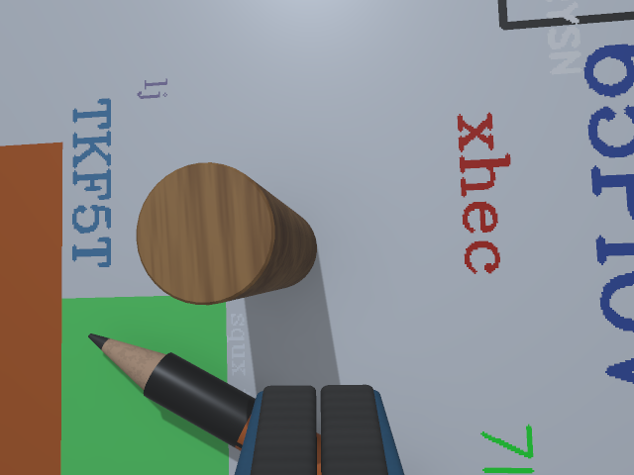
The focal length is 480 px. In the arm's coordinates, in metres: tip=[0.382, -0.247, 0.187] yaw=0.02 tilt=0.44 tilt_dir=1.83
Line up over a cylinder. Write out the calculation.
Cylinder: at (220, 237)
Going straight down, the gripper lands at: (344, 354)
Offset right in the image ≈ -0.022 m
Offset up in the image ≈ 0.039 m
Image right, in the arm's axes = (cos(yaw), sin(yaw)) = (cos(0.02), sin(0.02)) = (1.000, 0.020)
Image up, in the arm's axes = (-sin(yaw), cos(yaw)) = (-0.020, 1.000)
Move = offset right × image right + offset up × image up = -0.022 × (1.000, 0.020) + 0.039 × (-0.020, 1.000) = (-0.023, 0.039) m
New position = tip + move = (0.382, -0.247) + (-0.023, 0.039) = (0.359, -0.208) m
Length of the move = √((-0.023)² + 0.039²) = 0.045 m
Lined up to begin with (within 0.02 m)? 0.045 ≥ 0.02, so no
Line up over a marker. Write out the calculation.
Marker: at (187, 391)
Going straight down, the gripper lands at: (344, 354)
Offset right in the image ≈ -0.055 m
Offset up in the image ≈ -0.011 m
Image right, in the arm's axes = (cos(yaw), sin(yaw)) = (cos(0.02), sin(0.02)) = (1.000, 0.020)
Image up, in the arm's axes = (-sin(yaw), cos(yaw)) = (-0.020, 1.000)
Move = offset right × image right + offset up × image up = -0.055 × (1.000, 0.020) + (-0.011) × (-0.020, 1.000) = (-0.055, -0.012) m
New position = tip + move = (0.382, -0.247) + (-0.055, -0.012) = (0.327, -0.259) m
Length of the move = √((-0.055)² + (-0.012)²) = 0.056 m
Lined up to begin with (within 0.02 m)? 0.056 ≥ 0.02, so no
